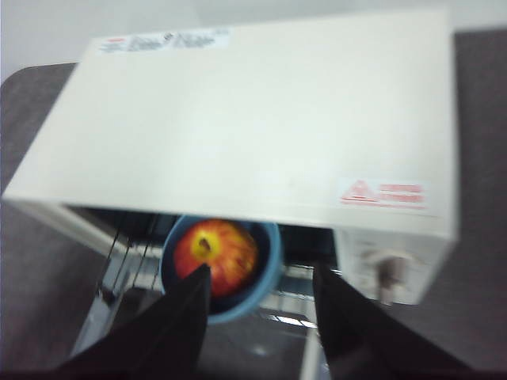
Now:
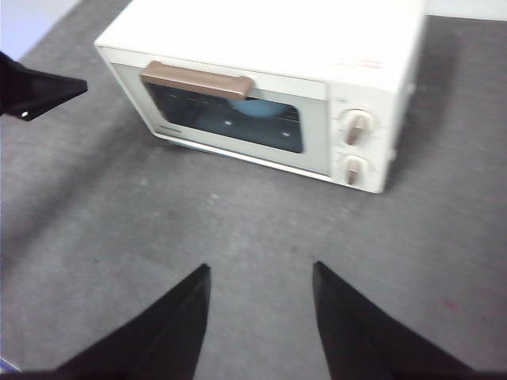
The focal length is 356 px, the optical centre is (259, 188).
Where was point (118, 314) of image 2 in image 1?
out of view
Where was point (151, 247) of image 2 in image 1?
out of view
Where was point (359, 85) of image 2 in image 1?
[390, 232]
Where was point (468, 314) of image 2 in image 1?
out of view
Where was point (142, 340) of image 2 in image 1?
on the gripper
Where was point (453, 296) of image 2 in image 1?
out of view
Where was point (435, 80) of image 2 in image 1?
hidden
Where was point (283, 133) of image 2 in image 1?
hidden
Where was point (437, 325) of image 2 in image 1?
out of view
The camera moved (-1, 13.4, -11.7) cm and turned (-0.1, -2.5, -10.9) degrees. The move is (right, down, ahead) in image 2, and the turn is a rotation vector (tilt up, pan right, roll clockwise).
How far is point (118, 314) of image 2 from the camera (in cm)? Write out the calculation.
Same point in image 1: out of view, so can't triangulate
Estimated depth: about 45.5 cm
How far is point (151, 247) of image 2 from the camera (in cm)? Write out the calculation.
Same point in image 1: out of view, so can't triangulate
Estimated depth: about 49.9 cm
